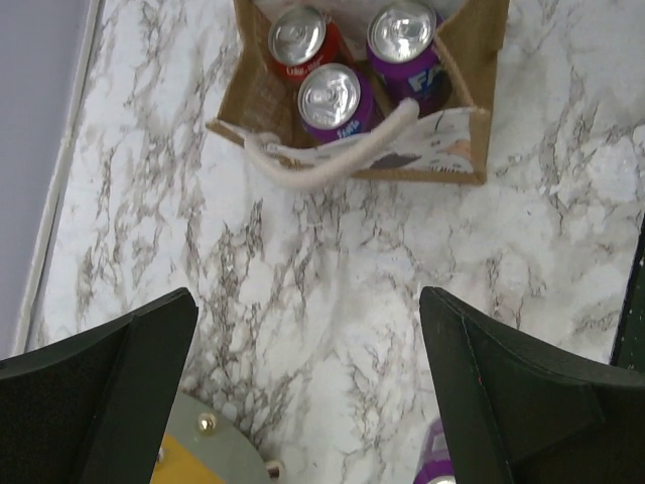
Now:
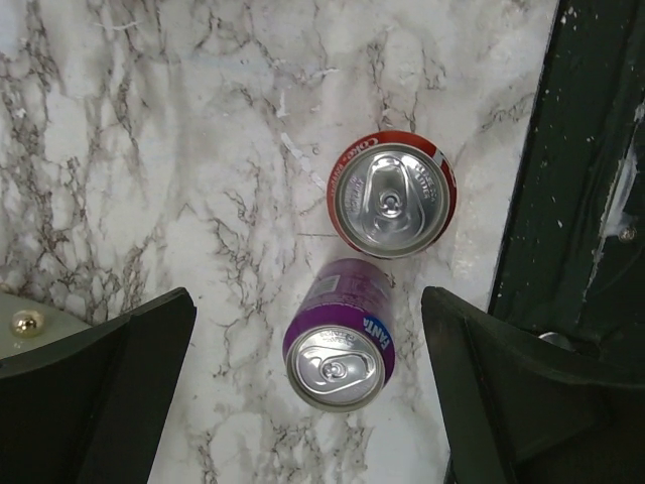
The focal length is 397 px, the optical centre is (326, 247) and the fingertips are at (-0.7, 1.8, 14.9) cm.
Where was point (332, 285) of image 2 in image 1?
[444, 443]
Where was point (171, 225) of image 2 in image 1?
[318, 364]
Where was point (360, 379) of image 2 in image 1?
out of view
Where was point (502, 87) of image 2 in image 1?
[592, 303]
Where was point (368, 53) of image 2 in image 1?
[486, 265]
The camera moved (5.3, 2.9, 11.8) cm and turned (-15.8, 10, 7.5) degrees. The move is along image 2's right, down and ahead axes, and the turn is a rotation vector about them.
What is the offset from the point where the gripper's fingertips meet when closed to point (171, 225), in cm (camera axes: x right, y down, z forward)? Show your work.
Same point in image 1: (318, 364)
Lens distortion: small
Without the rotation = (318, 364) rotated by (15.8, -10, -7.5) degrees = (257, 257)
Disparity in x = 257 − 171 = 86 px
Pixels from centre = 257 − 326 = -69 px
Depth = (focal length × move right − pixels from centre × move ahead) / disparity = (397 × 5.3 − (-69) × 11.8) / 86 = (2104.1 − (-814.2)) / 86 = 2918.3 / 86 = 33.9 cm
Right of the camera = (x − centre x) × depth / focal length = (171 − 326) × 33.9 / 397 = -13.2 cm
Down from the camera = (y − centre y) × depth / focal length = (225 − 247) × 33.9 / 397 = -1.9 cm
From the fingertips = (right, down, depth) − fingertips = (-13.2, -1.9, 33.9) − (-0.7, 1.8, 14.9) = (-12.5, -3.7, 19.0) cm
Between the fingers? no
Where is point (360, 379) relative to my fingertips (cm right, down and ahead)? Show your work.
Same point in image 1: out of view, so can't triangulate
Depth by eye ≈ 21.3 cm
Right of the camera = (x − centre x) × depth / focal length = (360 − 326) × 21.3 / 397 = 1.8 cm
Down from the camera = (y − centre y) × depth / focal length = (379 − 247) × 21.3 / 397 = 7.1 cm
From the fingertips = (right, down, depth) − fingertips = (1.8, 7.1, 21.3) − (-0.7, 1.8, 14.9) = (2.5, 5.3, 6.4) cm
Between the fingers? no
